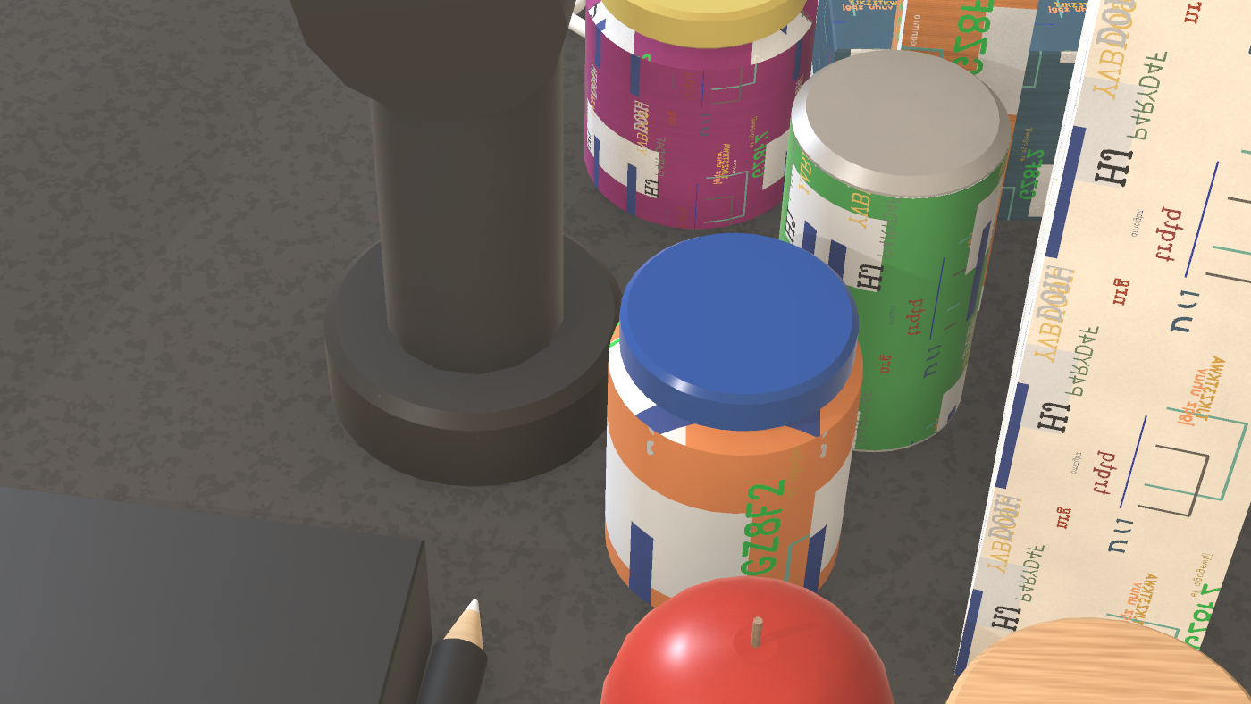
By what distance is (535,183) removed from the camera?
2.195 ft

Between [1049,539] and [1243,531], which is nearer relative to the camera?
[1049,539]

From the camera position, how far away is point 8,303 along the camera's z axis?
78.2 cm

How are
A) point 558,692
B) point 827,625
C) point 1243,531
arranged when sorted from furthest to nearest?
point 1243,531
point 558,692
point 827,625

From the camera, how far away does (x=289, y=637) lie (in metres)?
0.625

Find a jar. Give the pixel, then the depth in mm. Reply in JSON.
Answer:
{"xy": [730, 416], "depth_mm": 620}

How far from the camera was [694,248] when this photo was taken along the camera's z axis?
655 millimetres

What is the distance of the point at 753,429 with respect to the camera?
624 millimetres

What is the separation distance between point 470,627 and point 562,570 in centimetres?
4.4

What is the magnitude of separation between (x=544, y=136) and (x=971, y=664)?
0.674 ft

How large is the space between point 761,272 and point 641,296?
0.119 feet

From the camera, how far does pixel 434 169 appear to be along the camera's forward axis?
25.75 inches

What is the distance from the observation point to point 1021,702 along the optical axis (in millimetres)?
547

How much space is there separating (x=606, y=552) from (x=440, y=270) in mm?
105

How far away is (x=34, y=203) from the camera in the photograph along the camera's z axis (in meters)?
0.817

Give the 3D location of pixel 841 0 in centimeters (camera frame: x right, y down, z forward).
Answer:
(7.5, -12.2, 78.0)

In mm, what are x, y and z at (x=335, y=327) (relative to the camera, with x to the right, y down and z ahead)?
(-94, -8, 729)

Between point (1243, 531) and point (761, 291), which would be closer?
point (761, 291)
